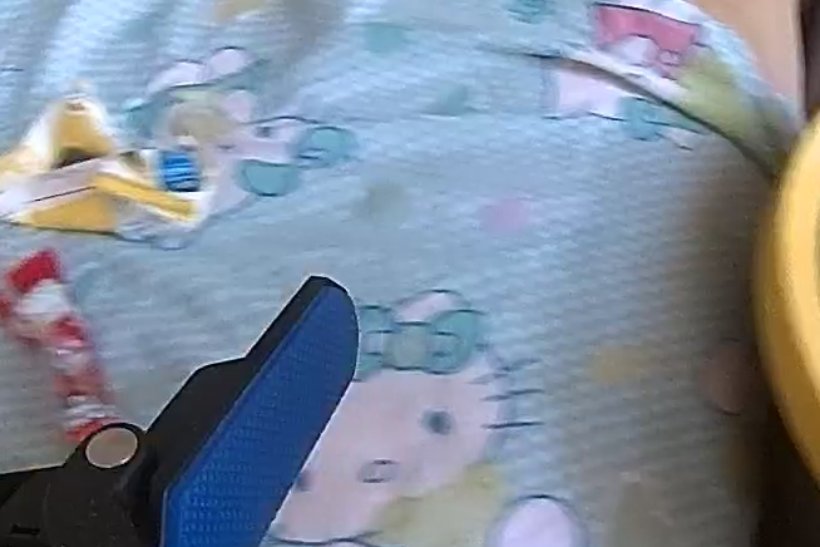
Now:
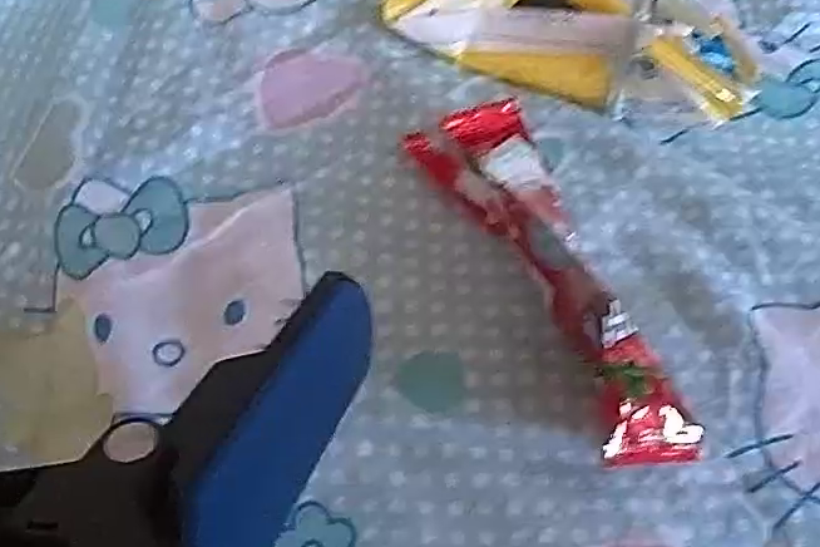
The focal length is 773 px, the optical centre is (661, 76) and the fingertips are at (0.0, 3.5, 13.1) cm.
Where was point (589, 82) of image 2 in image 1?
[103, 216]
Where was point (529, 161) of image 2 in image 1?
[56, 296]
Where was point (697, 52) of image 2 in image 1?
[156, 170]
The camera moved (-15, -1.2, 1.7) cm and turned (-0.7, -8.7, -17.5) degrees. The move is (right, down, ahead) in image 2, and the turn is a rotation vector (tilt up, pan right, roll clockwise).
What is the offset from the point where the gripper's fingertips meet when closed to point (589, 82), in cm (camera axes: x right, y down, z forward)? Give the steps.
Match in image 1: (103, 216)
Lens distortion: too large to triangulate
Depth ≈ 23.3 cm
Right of the camera = (x - centre x) · depth / focal length = (589 - 661) · 23.3 / 773 = -2.2 cm
Down from the camera = (y - centre y) · depth / focal length = (82 - 76) · 23.3 / 773 = 0.2 cm
From the fingertips = (right, down, depth) - fingertips = (-2.2, 0.2, 23.3) - (0.0, 3.5, 13.1) = (-2.2, -3.3, 10.2) cm
Would closing now pinch that exact spot? no
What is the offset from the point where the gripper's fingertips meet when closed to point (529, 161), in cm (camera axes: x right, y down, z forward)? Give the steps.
Match in image 1: (56, 296)
Lens distortion: too large to triangulate
Depth ≈ 20.7 cm
Right of the camera = (x - centre x) · depth / focal length = (529 - 661) · 20.7 / 773 = -3.5 cm
Down from the camera = (y - centre y) · depth / focal length = (161 - 76) · 20.7 / 773 = 2.3 cm
From the fingertips = (right, down, depth) - fingertips = (-3.5, 2.3, 20.7) - (0.0, 3.5, 13.1) = (-3.5, -1.2, 7.6) cm
Would closing now pinch that exact spot? no
